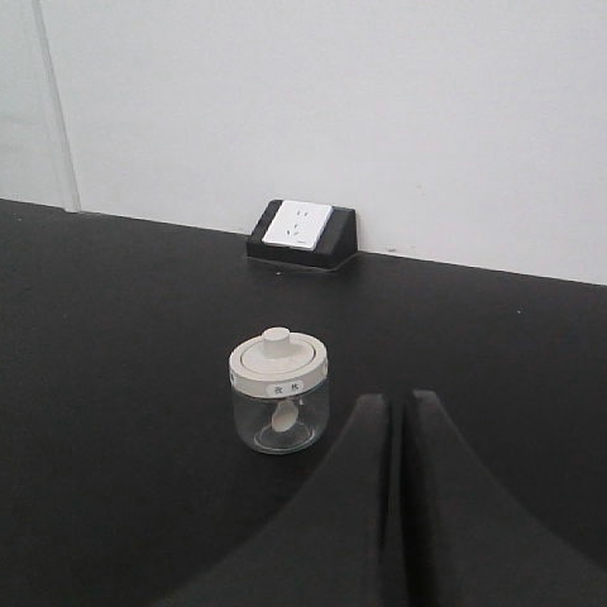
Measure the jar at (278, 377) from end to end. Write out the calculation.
Physical span ~ 10.5 cm
Opposite edges: (276, 327), (282, 452)
Span in pixels = sqrt((282 - 276)**2 + (452 - 327)**2) = 125 px
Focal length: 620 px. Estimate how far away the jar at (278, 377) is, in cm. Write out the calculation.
Depth = focal length * physical span / span in pixels = 620 * 10.5 / 125 = 52.1 cm
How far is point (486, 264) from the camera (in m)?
0.904
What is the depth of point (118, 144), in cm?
107.7
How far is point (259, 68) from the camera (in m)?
0.924
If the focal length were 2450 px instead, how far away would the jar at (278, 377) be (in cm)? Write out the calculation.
Depth = focal length * physical span / span in pixels = 2450 * 10.5 / 125 = 205.8 cm
